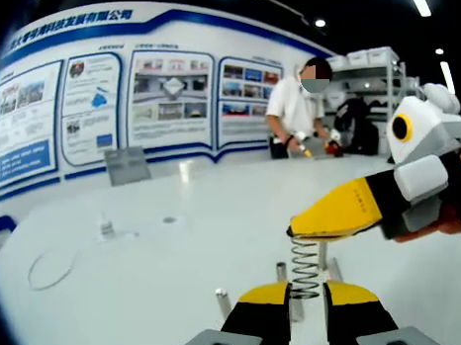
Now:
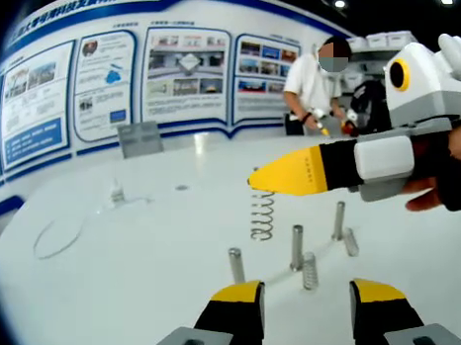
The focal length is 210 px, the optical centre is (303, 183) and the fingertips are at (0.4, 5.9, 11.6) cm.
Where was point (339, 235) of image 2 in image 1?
[324, 266]
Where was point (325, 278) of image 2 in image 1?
[311, 310]
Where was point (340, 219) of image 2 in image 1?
[324, 251]
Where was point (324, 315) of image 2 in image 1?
out of view
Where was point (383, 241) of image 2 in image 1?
[367, 270]
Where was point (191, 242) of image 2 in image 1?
[181, 279]
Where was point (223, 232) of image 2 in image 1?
[211, 268]
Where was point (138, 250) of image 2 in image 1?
[130, 286]
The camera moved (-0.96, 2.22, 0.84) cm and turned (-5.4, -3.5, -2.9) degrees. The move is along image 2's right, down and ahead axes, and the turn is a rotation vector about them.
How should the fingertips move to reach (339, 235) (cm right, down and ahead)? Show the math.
Same point in image 1: (324, 266)
Lens distortion: too large to triangulate
Depth ≈ 29.8 cm
Right of the camera ≈ 5.3 cm
Down from the camera ≈ 7.7 cm
From the fingertips = (right, down, depth) − fingertips = (5.3, 7.7, 29.8) − (0.4, 5.9, 11.6) = (4.9, 1.8, 18.2) cm
Between the fingers? no
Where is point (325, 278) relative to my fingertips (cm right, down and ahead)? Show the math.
Same point in image 1: (311, 310)
Lens distortion: too large to triangulate
Depth ≈ 22.4 cm
Right of the camera ≈ 2.6 cm
Down from the camera ≈ 10.9 cm
From the fingertips = (right, down, depth) − fingertips = (2.6, 10.9, 22.4) − (0.4, 5.9, 11.6) = (2.2, 5.0, 10.8) cm
Between the fingers? no
